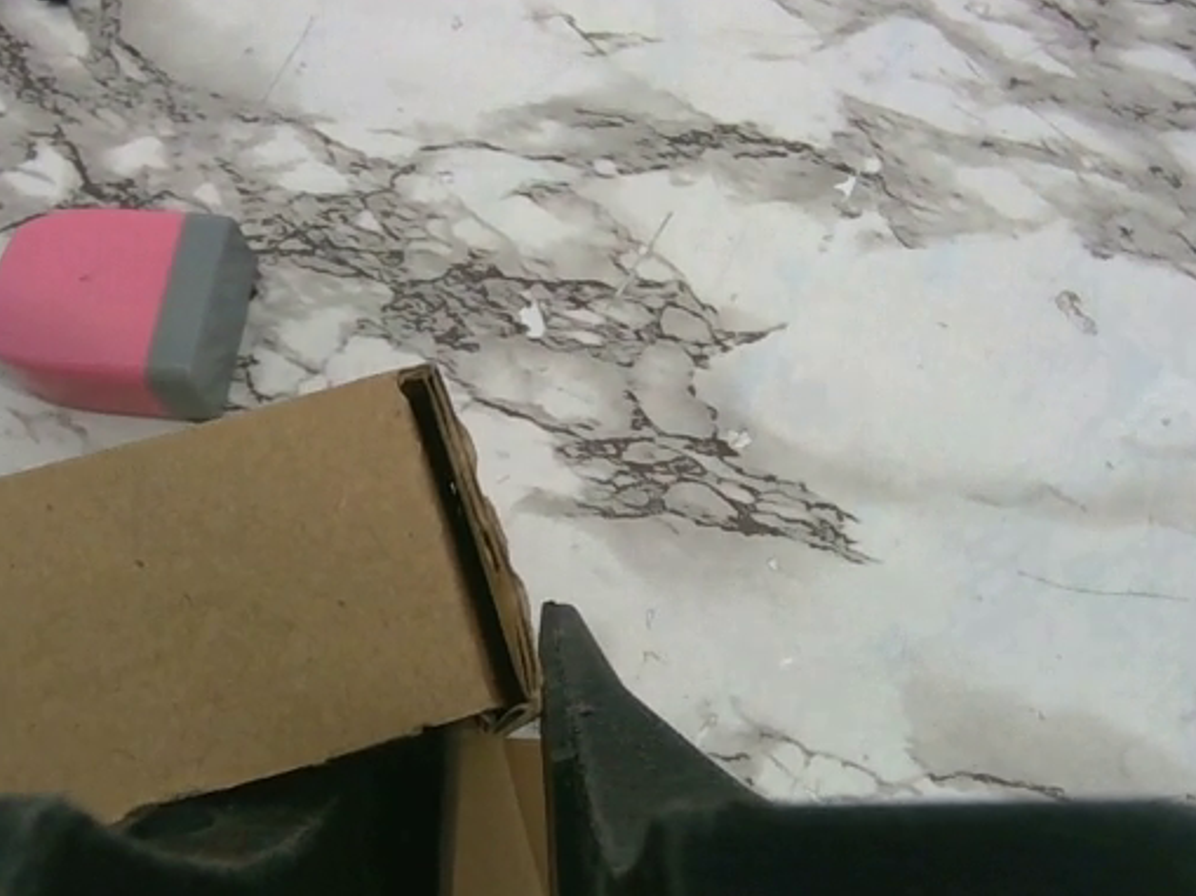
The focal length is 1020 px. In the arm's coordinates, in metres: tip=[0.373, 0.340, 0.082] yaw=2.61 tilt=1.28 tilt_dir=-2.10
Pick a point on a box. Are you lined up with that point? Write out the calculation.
Box: pixel (214, 603)
Where the gripper would land if lowered straight down: (498, 627)
Offset right in the picture ≈ -0.019 m
Offset up in the picture ≈ -0.017 m (measured parallel to the ground, though from here the point appears above the landing spot)
Picture right, in the arm's axes = (cos(yaw), sin(yaw)) = (cos(2.61), sin(2.61)) = (-0.862, 0.507)
Picture up, in the arm's axes = (-sin(yaw), cos(yaw)) = (-0.507, -0.862)
Move = offset right × picture right + offset up × picture up = -0.019 × (-0.862, 0.507) + (-0.017) × (-0.507, -0.862) = (0.025, 0.005) m
Goal = tip + move = (0.373, 0.340) + (0.025, 0.005) = (0.398, 0.345) m
Distance to move = √(0.025² + 0.005²) = 0.025 m
Lined up (within 0.02 m)? 0.025 ≥ 0.02, so no
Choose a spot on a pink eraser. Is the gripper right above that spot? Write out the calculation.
Pink eraser: pixel (116, 302)
Where the gripper would land if lowered straight down: (498, 627)
Offset right in the picture ≈ -0.085 m
Offset up in the picture ≈ 0.083 m
Picture right, in the arm's axes = (cos(yaw), sin(yaw)) = (cos(2.61), sin(2.61)) = (-0.862, 0.507)
Picture up, in the arm's axes = (-sin(yaw), cos(yaw)) = (-0.507, -0.862)
Move = offset right × picture right + offset up × picture up = -0.085 × (-0.862, 0.507) + 0.083 × (-0.507, -0.862) = (0.031, -0.115) m
Goal = tip + move = (0.373, 0.340) + (0.031, -0.115) = (0.404, 0.225) m
Distance to move = √(0.031² + (-0.115)²) = 0.119 m
Lined up (within 0.02 m)? 0.119 ≥ 0.02, so no
